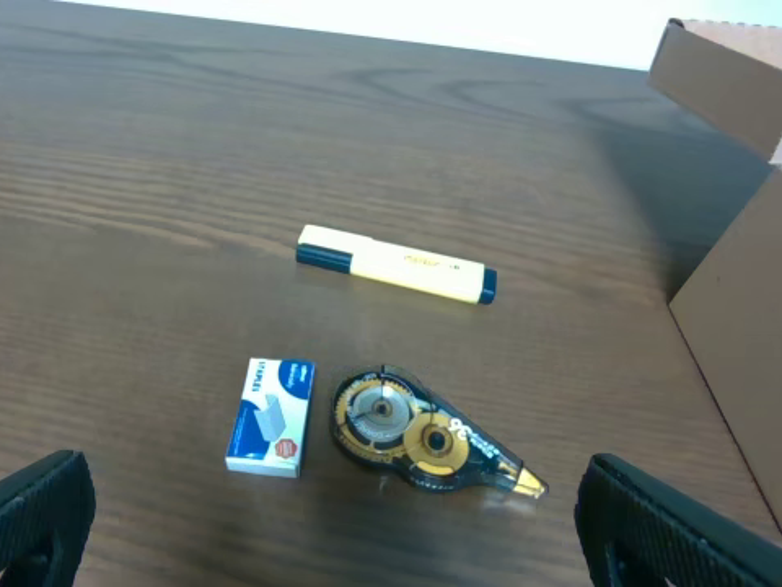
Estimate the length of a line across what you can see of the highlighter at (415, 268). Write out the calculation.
True size ≈ 11.7 cm
Endpoints: (298, 241), (496, 288)
Size in the image = √((496 - 298)² + (288 - 241)²) = 204 px
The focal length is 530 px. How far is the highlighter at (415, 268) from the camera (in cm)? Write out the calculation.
Distance from the camera = focal length · true size / size in the image = 530 · 11.7 / 204 = 30.4 cm
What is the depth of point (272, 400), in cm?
23.6
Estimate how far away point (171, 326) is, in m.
0.280
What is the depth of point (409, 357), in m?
0.275
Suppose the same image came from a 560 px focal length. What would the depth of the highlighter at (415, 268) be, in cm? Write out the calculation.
Distance from the camera = focal length · true size / size in the image = 560 · 11.7 / 204 = 32.1 cm
